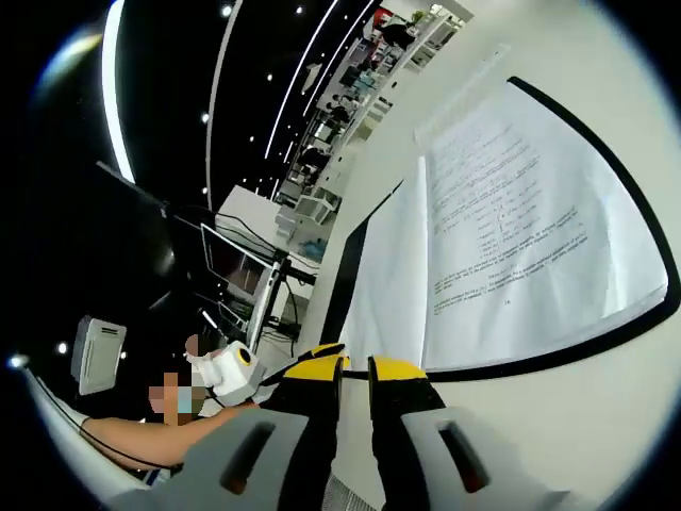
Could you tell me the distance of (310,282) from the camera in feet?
2.647

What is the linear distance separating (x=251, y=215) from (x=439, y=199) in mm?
4737

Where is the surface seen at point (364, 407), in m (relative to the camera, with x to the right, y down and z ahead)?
(0.016, 0.162, 0.210)

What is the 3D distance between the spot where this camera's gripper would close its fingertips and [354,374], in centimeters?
15.8

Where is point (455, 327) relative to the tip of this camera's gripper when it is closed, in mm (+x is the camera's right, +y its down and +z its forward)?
(75, -12, 22)

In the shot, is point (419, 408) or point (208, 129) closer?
point (419, 408)

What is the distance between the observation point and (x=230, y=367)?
0.751ft

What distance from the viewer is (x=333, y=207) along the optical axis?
321.2cm

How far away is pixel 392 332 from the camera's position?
8.72 inches

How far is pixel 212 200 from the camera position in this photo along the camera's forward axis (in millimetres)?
3963

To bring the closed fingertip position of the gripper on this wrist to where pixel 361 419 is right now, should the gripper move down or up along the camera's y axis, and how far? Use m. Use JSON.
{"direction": "down", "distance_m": 0.114}

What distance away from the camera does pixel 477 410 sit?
4.13 inches

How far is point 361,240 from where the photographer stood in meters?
0.455

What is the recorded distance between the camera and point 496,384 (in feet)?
0.340

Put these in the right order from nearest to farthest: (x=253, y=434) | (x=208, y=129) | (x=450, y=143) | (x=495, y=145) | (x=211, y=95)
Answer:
1. (x=253, y=434)
2. (x=495, y=145)
3. (x=450, y=143)
4. (x=211, y=95)
5. (x=208, y=129)

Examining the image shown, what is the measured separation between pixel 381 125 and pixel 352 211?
1.727 feet

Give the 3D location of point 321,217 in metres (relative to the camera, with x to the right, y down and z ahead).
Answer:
(-0.422, -0.652, 3.367)

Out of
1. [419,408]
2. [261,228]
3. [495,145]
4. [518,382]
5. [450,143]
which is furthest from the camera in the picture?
[261,228]

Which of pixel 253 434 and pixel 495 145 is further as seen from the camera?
pixel 495 145

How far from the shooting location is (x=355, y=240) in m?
0.490

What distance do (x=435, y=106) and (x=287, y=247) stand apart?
13.814 feet

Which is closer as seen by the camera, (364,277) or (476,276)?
(476,276)

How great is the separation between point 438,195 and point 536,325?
18.3cm

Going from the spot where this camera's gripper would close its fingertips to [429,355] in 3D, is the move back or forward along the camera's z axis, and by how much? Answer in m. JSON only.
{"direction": "forward", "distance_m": 0.034}

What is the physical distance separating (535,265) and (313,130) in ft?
19.959

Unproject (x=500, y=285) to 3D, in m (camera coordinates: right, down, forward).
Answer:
(0.100, 0.017, 0.125)

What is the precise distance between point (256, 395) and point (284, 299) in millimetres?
1944
